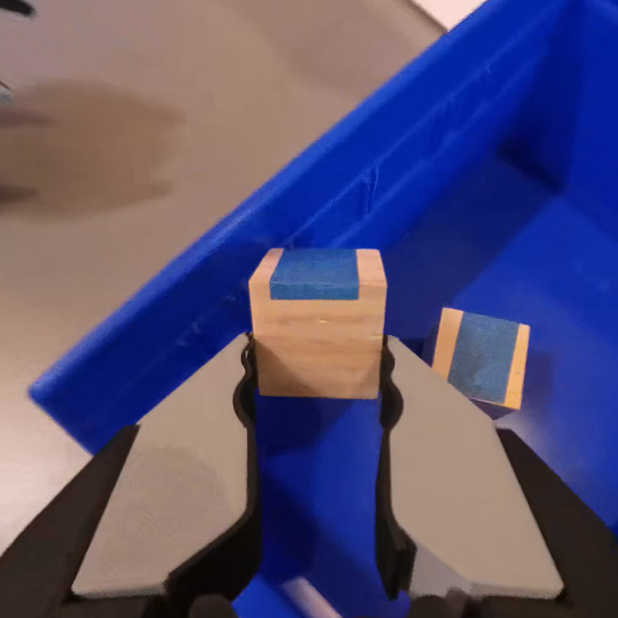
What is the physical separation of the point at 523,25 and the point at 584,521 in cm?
20.4

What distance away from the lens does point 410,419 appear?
0.09 meters

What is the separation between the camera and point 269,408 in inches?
8.31

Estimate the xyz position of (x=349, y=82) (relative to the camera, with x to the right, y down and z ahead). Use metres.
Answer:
(0.027, -0.139, 0.300)

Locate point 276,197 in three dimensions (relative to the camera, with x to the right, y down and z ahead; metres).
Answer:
(-0.010, -0.033, 0.143)

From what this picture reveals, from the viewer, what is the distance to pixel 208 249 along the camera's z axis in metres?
0.14

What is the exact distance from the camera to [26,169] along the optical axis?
0.27 m

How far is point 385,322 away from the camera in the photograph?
0.754ft

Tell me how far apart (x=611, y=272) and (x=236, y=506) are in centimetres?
25.5

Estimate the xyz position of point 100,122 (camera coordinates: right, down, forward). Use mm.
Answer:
(-127, -109, 287)

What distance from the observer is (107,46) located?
1.024 feet

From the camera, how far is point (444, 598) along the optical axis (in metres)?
0.05

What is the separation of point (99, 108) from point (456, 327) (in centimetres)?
25.6

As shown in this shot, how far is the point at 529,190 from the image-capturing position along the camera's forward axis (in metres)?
0.26

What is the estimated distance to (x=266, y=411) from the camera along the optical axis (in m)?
0.21
